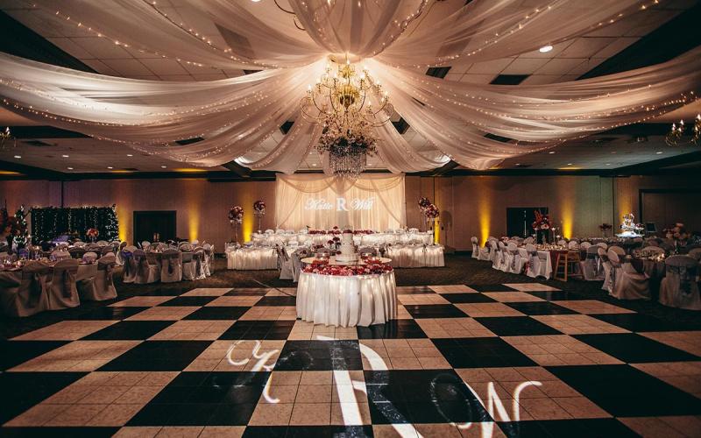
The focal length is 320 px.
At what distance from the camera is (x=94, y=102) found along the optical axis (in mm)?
2742

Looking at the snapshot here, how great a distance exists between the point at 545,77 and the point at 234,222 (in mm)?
11138

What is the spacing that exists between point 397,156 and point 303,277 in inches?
125

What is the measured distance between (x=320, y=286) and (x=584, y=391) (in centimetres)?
304

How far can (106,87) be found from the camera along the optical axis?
2594 millimetres

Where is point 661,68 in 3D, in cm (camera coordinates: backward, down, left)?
(-255, -119, -245)

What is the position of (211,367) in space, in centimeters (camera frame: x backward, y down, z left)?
(-324, 148, 139)

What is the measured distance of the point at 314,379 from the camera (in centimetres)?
296

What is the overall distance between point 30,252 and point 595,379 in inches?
346

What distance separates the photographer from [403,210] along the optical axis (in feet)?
45.8

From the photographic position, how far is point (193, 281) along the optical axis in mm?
8141

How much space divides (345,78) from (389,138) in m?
2.20

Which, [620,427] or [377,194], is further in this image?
[377,194]

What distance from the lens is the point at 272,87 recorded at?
10.8ft

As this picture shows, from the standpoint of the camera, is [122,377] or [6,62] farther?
[122,377]

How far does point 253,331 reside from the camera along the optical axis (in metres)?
4.29

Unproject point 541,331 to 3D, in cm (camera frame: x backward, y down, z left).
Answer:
(-421, 147, -249)

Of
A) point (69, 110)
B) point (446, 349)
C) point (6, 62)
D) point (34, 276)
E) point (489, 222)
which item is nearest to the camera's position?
point (6, 62)

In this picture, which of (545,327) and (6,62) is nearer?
(6,62)

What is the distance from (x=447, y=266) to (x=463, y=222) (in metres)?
4.22

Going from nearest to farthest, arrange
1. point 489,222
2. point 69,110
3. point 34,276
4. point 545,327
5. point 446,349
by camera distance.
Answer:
point 69,110 < point 446,349 < point 545,327 < point 34,276 < point 489,222

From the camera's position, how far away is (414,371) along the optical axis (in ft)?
10.1

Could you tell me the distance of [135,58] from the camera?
4.16m
